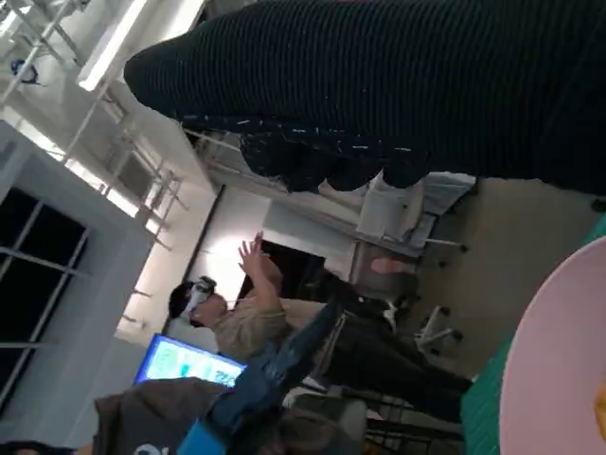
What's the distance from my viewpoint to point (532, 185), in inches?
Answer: 88.2
